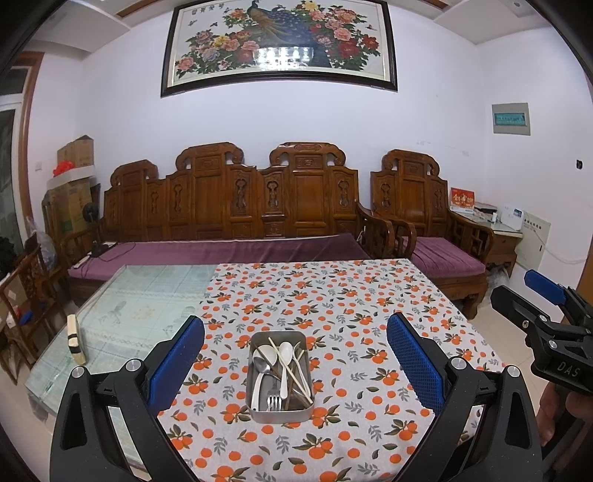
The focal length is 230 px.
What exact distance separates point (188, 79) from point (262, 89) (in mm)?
595

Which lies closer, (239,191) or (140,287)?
(140,287)

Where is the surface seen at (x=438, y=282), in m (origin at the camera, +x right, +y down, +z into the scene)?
(0.776, 0.165, 1.061)

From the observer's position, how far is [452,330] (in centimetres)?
52.2

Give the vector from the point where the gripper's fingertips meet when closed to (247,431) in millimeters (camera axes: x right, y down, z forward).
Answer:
(-87, 287, 180)

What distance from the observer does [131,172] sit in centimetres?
141.1

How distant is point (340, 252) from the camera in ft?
4.196

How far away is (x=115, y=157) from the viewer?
4.507ft

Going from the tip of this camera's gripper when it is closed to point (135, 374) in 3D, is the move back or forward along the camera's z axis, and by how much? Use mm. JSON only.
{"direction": "back", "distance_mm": 75}

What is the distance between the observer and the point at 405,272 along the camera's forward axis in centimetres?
85.3

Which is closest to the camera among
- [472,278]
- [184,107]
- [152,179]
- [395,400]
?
[395,400]

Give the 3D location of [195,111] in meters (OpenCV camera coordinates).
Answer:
(-0.738, -1.034, 1.320)

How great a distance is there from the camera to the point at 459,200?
1.521 m

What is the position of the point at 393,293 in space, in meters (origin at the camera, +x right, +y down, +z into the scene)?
(0.331, 0.139, 0.722)

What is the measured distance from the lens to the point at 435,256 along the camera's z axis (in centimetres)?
117.7

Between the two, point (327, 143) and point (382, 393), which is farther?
point (327, 143)

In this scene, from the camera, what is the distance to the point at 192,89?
48.71 inches

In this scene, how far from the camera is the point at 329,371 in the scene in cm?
44.9

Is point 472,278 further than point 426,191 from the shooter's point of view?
No

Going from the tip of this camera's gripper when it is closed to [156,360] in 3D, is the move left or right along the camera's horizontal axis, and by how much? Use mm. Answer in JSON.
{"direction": "left", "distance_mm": 53}

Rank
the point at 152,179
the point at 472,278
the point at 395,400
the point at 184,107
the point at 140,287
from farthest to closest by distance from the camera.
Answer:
the point at 152,179 > the point at 184,107 > the point at 472,278 > the point at 140,287 > the point at 395,400

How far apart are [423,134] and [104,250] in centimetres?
267.3

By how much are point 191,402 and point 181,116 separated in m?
1.759

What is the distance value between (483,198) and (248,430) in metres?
2.398

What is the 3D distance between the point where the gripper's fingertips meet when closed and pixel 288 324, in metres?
0.495

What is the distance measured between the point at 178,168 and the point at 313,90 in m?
1.125

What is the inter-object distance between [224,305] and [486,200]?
2.330 m
